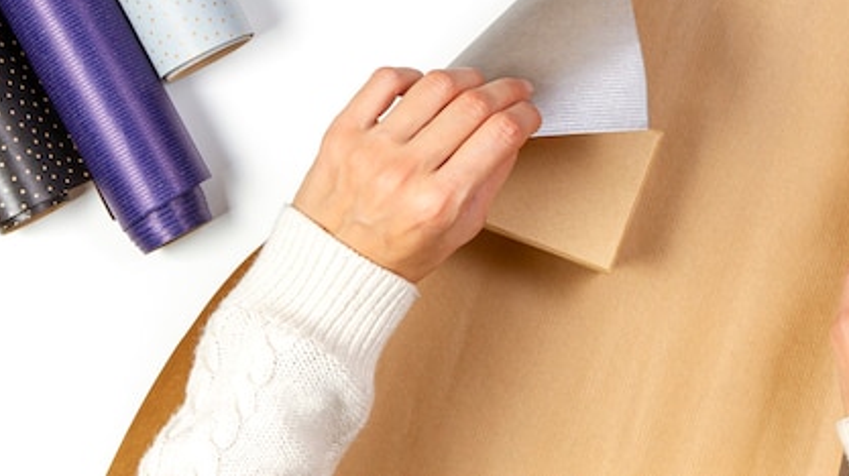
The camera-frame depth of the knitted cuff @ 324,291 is 96.5 centimetres.
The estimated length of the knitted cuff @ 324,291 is 8.5 centimetres.
